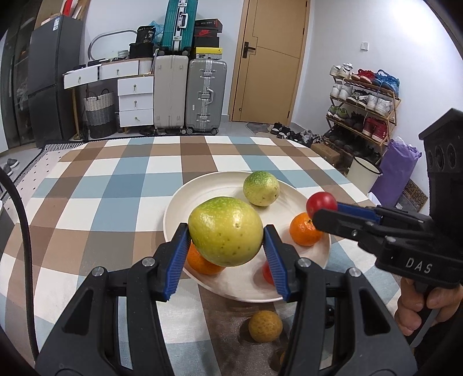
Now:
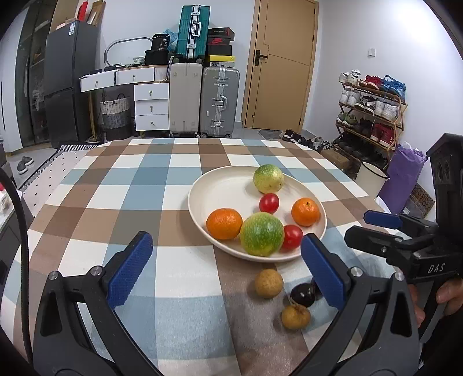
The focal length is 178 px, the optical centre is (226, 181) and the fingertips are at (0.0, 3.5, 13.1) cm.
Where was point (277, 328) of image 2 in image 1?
[275, 368]
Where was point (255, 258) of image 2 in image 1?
[249, 299]
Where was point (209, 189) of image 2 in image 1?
[190, 203]
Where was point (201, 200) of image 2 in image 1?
[180, 217]
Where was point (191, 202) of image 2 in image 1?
[167, 221]
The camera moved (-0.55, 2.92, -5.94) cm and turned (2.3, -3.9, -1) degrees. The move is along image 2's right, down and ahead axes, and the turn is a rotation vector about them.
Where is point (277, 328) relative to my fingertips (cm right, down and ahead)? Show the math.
Same point in image 1: (275, 368)
Lens distortion: too large to triangulate
Estimated depth ≈ 14.6 cm
Right of the camera ≈ 5.9 cm
Down from the camera ≈ 16.9 cm
Offset = (right, down, depth) - fingertips = (5.9, 16.9, 14.6) - (0.0, 3.5, 13.1) = (5.9, 13.4, 1.5) cm
Between the fingers? no
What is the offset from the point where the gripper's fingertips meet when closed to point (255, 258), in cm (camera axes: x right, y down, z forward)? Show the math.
Same point in image 1: (249, 299)
Lens distortion: too large to triangulate
Estimated depth ≈ 20.0 cm
Right of the camera ≈ 3.4 cm
Down from the camera ≈ 9.3 cm
Offset = (right, down, depth) - fingertips = (3.4, 9.3, 20.0) - (0.0, 3.5, 13.1) = (3.4, 5.8, 6.9) cm
Between the fingers? no
